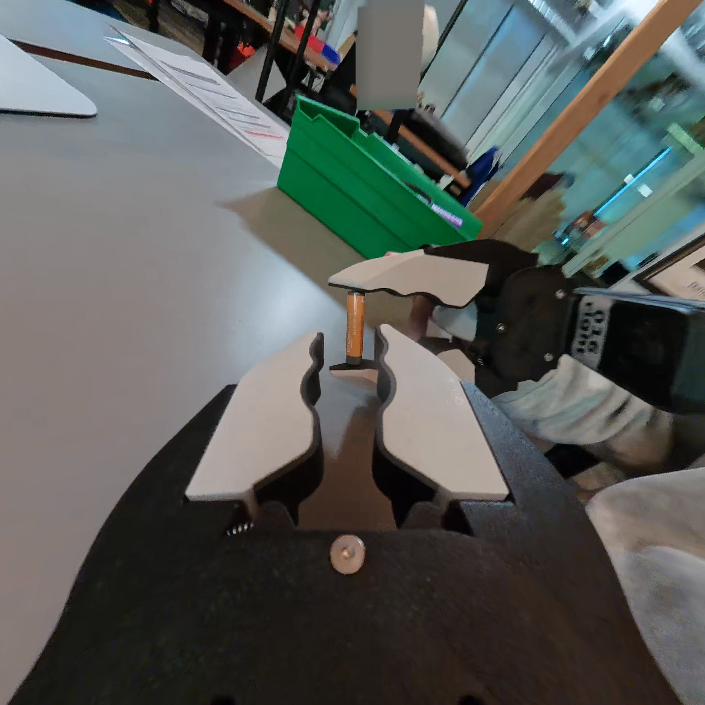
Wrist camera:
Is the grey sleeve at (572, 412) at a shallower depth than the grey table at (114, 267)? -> no
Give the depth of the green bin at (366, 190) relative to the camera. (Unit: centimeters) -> 35.9 cm
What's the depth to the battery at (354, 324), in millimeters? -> 172 mm
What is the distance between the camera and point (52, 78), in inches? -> 10.9 in
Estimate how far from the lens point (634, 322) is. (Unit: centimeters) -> 13.6 cm
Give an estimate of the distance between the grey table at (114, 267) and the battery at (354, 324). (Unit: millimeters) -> 159 mm
